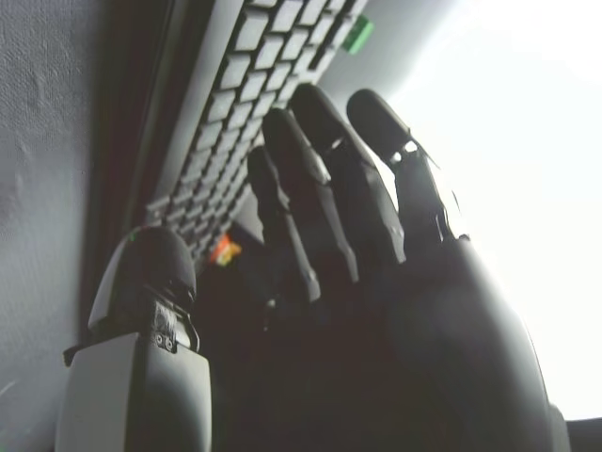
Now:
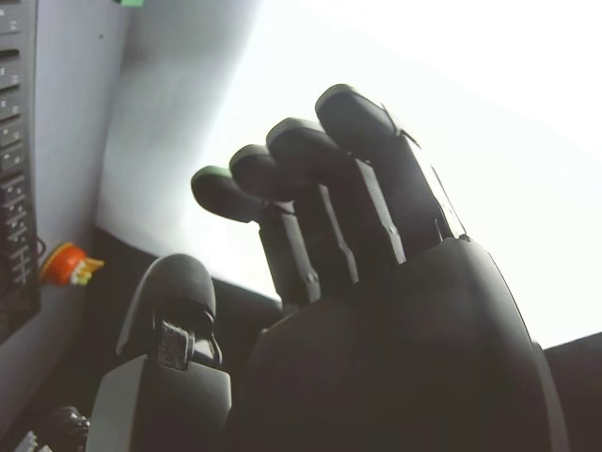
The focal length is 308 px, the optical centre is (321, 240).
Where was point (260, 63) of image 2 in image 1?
[417, 103]
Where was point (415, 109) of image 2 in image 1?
[552, 157]
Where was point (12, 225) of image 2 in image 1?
[236, 206]
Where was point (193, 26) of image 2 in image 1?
[373, 69]
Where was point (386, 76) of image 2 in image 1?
[530, 125]
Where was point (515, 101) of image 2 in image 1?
out of view
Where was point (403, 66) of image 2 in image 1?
[550, 118]
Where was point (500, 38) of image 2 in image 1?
out of view
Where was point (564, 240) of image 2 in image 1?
out of view
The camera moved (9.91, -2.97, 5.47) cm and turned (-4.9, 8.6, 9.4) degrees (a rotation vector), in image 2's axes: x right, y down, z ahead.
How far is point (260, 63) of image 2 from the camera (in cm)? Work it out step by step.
In image 1: (417, 103)
Lens distortion: small
With the camera's turn undone = (417, 103) rotated by (4.9, -8.6, -9.4) degrees = (346, 64)
Disparity in x = 346 - 260 = 86 px
Pixels from centre = 346 - 321 = 25 px
Depth = (focal length × move right - pixels from centre × move ahead) / disparity = (308 × 9.91 - 25 × 5.47) / 86 = (3052.28 - 136.75) / 86 = 2915.53 / 86 = 33.9 cm
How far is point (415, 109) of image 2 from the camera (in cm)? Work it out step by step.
In image 1: (552, 157)
Lens distortion: small
With the camera's turn undone = (552, 157) rotated by (4.9, -8.6, -9.4) degrees = (475, 106)
Disparity in x = 475 - 415 = 60 px
Pixels from centre = 475 - 321 = 154 px
Depth = (focal length × move right - pixels from centre × move ahead) / disparity = (308 × 9.91 - 154 × 5.47) / 60 = (3052.28 - 842.38) / 60 = 2209.9 / 60 = 36.8 cm
